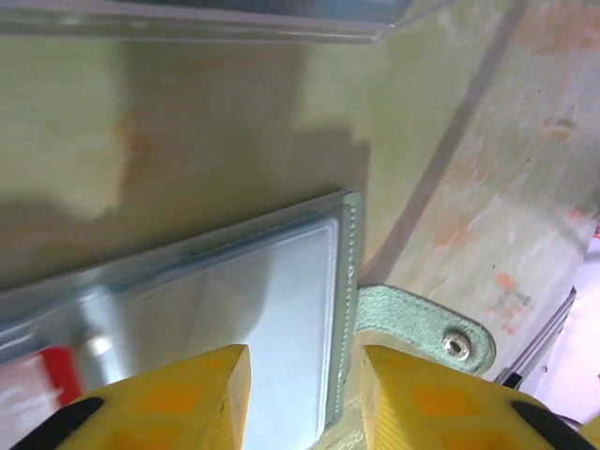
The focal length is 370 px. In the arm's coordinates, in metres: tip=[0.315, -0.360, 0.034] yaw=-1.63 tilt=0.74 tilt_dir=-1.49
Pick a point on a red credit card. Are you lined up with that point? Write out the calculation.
Red credit card: at (38, 374)
Spot straight below the gripper: (276, 318)
Offset right in the picture: about -0.054 m
Offset up in the picture: about 0.015 m (measured in the arm's xy plane; from this camera angle, the point appears below the landing spot)
Picture right, in the arm's axes = (cos(yaw), sin(yaw)) = (cos(-1.63), sin(-1.63)) = (-0.059, -0.998)
Picture up, in the arm's axes = (-sin(yaw), cos(yaw)) = (0.998, -0.059)
Move = offset right * picture right + offset up * picture up = -0.054 * (-0.059, -0.998) + 0.015 * (0.998, -0.059) = (0.018, 0.053) m
Target = tip + move = (0.315, -0.360) + (0.018, 0.053) = (0.333, -0.307) m
Length of the move = sqrt(0.018^2 + 0.053^2) = 0.056 m
Lined up (within 0.02 m)? 0.056 >= 0.02, so no
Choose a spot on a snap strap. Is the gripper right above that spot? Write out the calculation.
Snap strap: at (422, 327)
Spot straight below the gripper: (276, 318)
Offset right in the picture: about 0.052 m
Offset up in the picture: about -0.022 m
Picture right, in the arm's axes = (cos(yaw), sin(yaw)) = (cos(-1.63), sin(-1.63)) = (-0.059, -0.998)
Picture up, in the arm's axes = (-sin(yaw), cos(yaw)) = (0.998, -0.059)
Move = offset right * picture right + offset up * picture up = 0.052 * (-0.059, -0.998) + (-0.022) * (0.998, -0.059) = (-0.025, -0.051) m
Target = tip + move = (0.315, -0.360) + (-0.025, -0.051) = (0.290, -0.411) m
Length of the move = sqrt((-0.025)^2 + (-0.051)^2) = 0.057 m
Lined up (within 0.02 m)? 0.057 >= 0.02, so no
